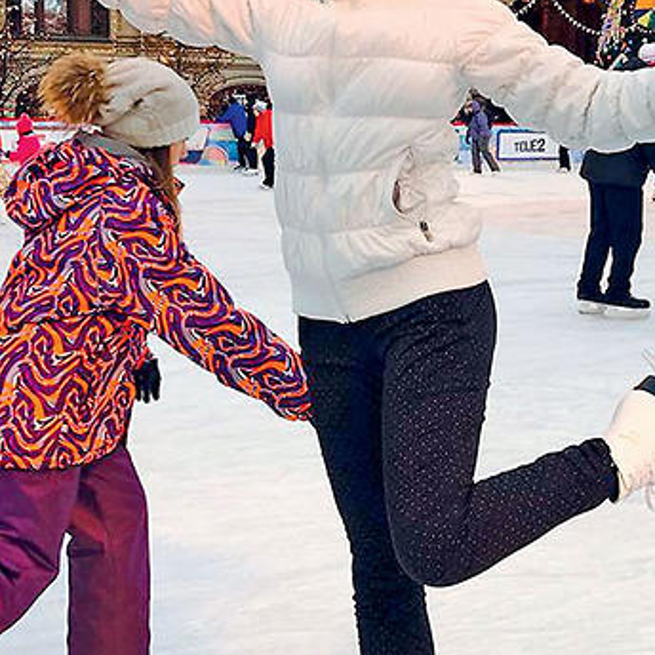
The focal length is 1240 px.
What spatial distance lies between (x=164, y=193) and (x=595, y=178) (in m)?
4.98

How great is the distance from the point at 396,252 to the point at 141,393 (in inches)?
24.9

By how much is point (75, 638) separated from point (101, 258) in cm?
78

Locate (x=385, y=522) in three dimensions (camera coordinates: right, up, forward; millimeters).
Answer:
(89, -297, 1890)

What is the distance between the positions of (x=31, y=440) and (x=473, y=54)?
0.95m

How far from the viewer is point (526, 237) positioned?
10.7m

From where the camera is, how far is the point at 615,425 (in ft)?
6.41

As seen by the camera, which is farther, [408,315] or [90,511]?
[90,511]

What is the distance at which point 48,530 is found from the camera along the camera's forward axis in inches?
82.6

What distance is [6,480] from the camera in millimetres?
2077

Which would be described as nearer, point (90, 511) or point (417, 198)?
point (417, 198)

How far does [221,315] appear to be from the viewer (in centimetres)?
196

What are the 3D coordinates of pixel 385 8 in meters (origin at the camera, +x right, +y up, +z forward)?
(0.09, 0.47, 1.83)

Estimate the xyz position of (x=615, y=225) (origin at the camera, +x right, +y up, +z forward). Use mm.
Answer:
(1599, 565, 6811)

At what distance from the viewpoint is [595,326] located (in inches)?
260

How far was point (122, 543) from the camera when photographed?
230 cm

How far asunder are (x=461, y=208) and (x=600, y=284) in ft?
17.8

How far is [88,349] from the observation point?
2091 millimetres

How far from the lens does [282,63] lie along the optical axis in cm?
188

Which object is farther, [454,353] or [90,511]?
[90,511]

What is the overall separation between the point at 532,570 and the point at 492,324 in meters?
1.43
